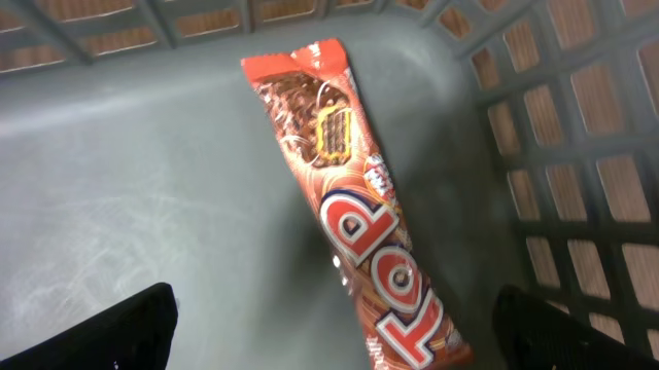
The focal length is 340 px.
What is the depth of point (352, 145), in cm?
16.0
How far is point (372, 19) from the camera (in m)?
0.17
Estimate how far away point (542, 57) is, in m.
0.14
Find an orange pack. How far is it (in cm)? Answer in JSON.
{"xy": [301, 80], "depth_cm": 16.2}
